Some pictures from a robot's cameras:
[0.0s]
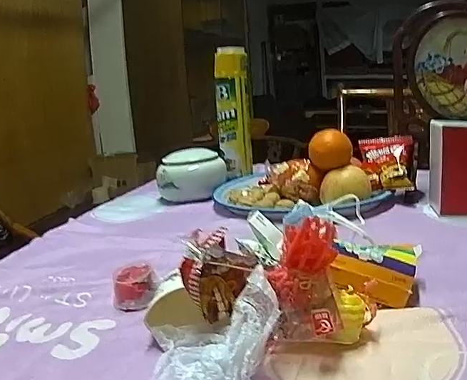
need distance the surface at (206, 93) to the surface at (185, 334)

106 inches.

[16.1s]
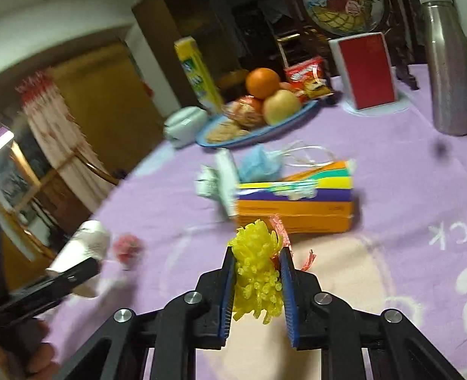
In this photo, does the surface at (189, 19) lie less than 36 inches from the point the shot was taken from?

No.

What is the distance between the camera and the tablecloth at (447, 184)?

6 inches.

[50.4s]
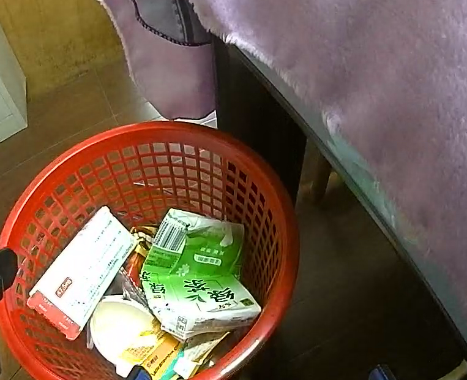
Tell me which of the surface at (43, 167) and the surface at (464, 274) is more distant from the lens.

The surface at (43, 167).

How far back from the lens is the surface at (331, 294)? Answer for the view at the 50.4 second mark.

30 inches.

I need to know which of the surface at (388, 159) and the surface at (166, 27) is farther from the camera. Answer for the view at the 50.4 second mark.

The surface at (166, 27).

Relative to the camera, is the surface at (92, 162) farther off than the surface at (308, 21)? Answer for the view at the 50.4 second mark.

Yes.

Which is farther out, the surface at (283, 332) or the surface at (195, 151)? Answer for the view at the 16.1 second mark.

The surface at (195, 151).

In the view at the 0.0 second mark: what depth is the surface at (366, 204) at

25 inches.

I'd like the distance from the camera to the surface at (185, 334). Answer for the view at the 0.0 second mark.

14 inches.

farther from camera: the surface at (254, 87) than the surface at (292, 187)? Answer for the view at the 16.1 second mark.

Yes.

